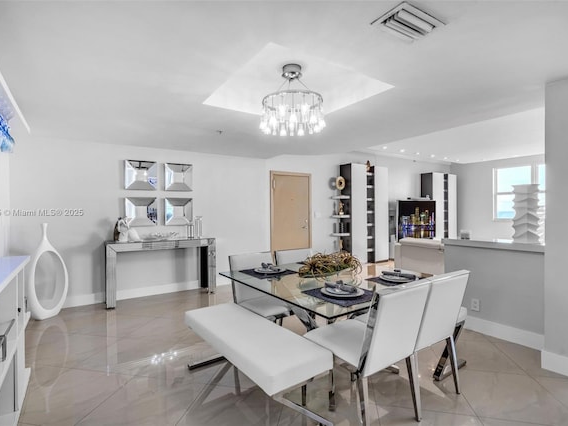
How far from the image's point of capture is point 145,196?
15.1 feet

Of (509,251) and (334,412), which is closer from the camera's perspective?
(334,412)

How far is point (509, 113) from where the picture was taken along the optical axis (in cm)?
318

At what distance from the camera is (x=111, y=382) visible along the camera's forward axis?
2.31 m

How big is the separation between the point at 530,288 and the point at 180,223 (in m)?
4.27

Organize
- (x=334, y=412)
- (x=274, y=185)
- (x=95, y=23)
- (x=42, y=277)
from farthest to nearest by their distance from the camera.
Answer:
(x=274, y=185), (x=42, y=277), (x=334, y=412), (x=95, y=23)

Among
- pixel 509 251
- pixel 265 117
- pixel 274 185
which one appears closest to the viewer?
pixel 265 117

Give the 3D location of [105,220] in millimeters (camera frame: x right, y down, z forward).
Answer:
(-2439, 102, 4333)

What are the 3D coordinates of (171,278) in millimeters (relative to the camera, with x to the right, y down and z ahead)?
(-1716, 995, 4859)

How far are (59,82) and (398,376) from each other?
10.7ft

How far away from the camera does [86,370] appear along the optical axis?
2.48 m

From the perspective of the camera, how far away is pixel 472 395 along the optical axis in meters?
2.18

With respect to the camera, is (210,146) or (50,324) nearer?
(50,324)

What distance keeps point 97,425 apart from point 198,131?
285cm

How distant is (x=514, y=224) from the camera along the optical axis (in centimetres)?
317

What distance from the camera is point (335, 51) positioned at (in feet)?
6.01

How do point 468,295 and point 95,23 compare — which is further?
point 468,295

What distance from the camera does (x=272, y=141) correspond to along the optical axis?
426 cm

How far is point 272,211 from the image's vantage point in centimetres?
581

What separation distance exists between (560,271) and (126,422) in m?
3.15

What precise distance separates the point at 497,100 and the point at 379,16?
1818 mm

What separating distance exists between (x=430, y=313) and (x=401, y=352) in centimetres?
29

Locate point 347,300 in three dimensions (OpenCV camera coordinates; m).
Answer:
(0.39, 0.54, 2.01)
